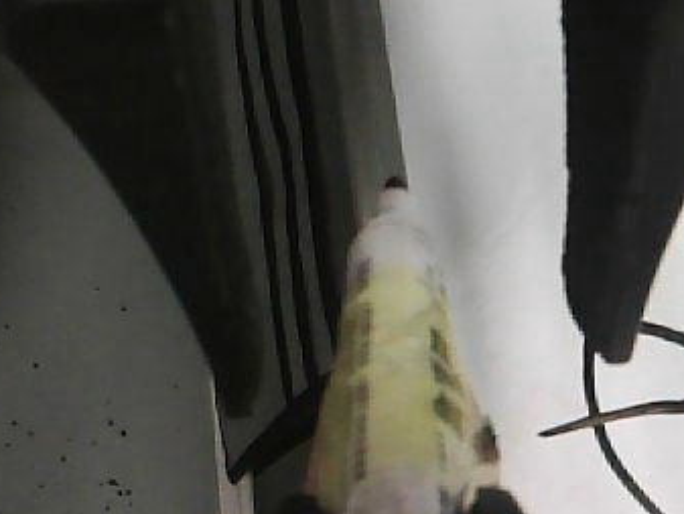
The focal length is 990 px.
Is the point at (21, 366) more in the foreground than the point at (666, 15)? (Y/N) N
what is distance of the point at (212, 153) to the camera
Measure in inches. Approx. 5.1 inches
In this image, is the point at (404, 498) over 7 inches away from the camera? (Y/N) N
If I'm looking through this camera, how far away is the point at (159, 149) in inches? Approx. 4.9 inches
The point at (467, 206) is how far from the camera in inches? Approx. 12.7 inches
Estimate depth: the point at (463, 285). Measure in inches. Approx. 12.4 inches
